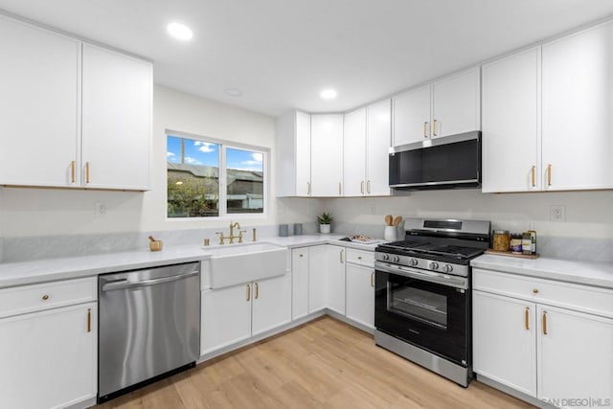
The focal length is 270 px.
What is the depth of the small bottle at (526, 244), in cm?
218.4
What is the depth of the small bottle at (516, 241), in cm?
224.4
